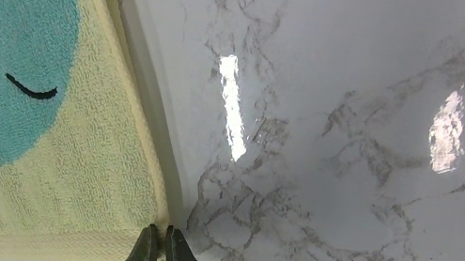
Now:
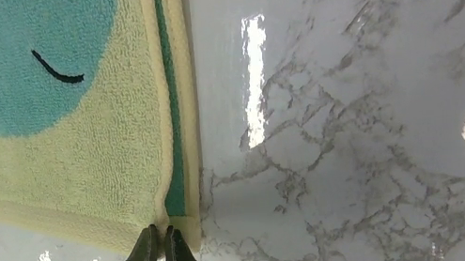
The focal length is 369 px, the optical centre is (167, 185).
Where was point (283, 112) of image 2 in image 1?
[216, 201]
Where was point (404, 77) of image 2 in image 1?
[302, 175]
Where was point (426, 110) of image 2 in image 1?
[323, 200]
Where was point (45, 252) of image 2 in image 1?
out of view
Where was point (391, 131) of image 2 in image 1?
[301, 216]
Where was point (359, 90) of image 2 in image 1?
[271, 185]
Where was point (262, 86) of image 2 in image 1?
[197, 181]
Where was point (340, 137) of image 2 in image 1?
[264, 221]
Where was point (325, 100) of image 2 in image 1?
[247, 192]
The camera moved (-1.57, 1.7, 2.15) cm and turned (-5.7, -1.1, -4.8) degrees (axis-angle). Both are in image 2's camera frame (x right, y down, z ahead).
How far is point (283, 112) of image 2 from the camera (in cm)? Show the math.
In image 1: (216, 201)
Lens distortion: small
With the camera's turn undone = (216, 201) rotated by (5.7, 1.1, 4.8) degrees = (223, 169)
Parallax in x = 223 − 283 = -60 px
Pixels from centre = 223 − 167 = 56 px
Depth = (focal length × move right − pixels from centre × move ahead) ÷ parallax = (369 × (-1.57) − 56 × 2.15) ÷ (-60) = (-579.33 − 120.4) ÷ (-60) = -699.73 ÷ (-60) = 11.7 cm
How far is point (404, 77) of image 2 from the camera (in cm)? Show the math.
In image 1: (302, 175)
Lens distortion: small
With the camera's turn undone = (302, 175) rotated by (5.7, 1.1, 4.8) degrees = (313, 150)
Parallax in x = 313 − 404 = -91 px
Pixels from centre = 313 − 167 = 146 px
Depth = (focal length × move right − pixels from centre × move ahead) ÷ parallax = (369 × (-1.57) − 146 × 2.15) ÷ (-91) = (-579.33 − 313.9) ÷ (-91) = -893.23 ÷ (-91) = 9.8 cm
